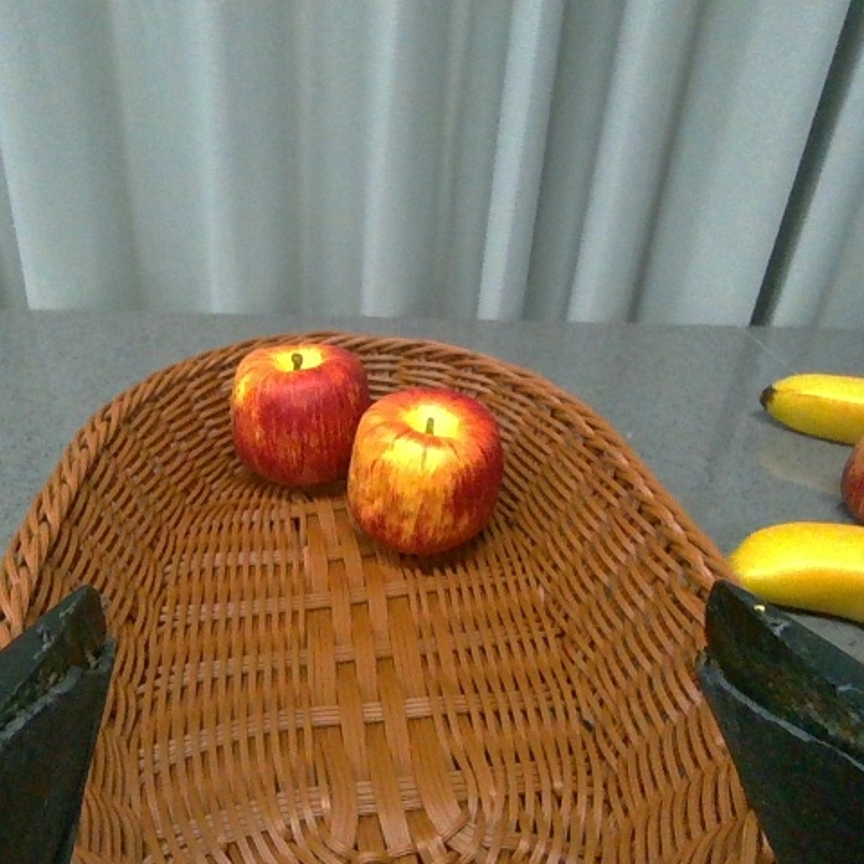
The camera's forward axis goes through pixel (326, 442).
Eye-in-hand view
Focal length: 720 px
camera frame is x right, y down, z forward. where is the apple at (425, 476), in cm?
(3.9, 1.3, 28.5)
Work out the vector from the gripper's fingertips to the banana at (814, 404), giving x, y, z in cm along the camera axes x right, y down, z forward.
(29.1, -4.2, 33.8)
